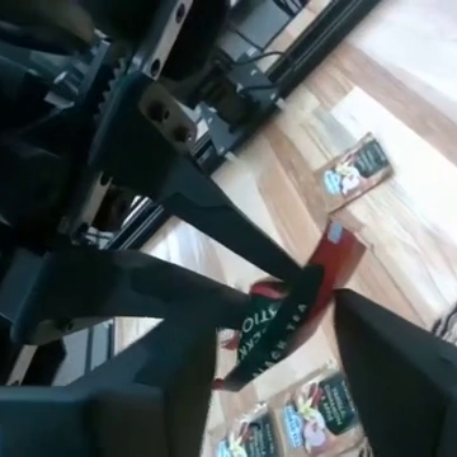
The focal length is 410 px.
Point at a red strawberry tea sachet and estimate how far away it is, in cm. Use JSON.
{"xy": [288, 306], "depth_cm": 11.4}
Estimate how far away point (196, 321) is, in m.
0.083
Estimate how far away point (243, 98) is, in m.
0.603
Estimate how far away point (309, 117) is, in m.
0.536
